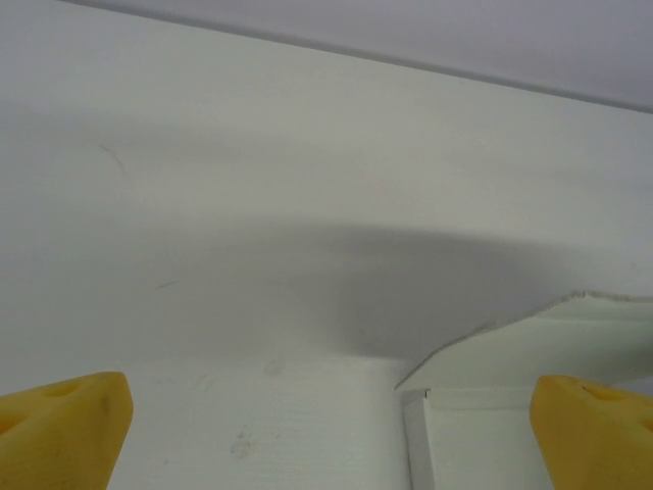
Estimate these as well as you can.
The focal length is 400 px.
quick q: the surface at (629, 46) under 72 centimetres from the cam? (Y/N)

Y

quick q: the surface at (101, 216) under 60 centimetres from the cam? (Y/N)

Y

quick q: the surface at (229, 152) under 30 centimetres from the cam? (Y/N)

N

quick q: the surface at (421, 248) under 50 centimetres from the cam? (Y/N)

Y

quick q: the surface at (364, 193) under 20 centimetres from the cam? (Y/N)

N

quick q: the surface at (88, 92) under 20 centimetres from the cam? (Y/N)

N

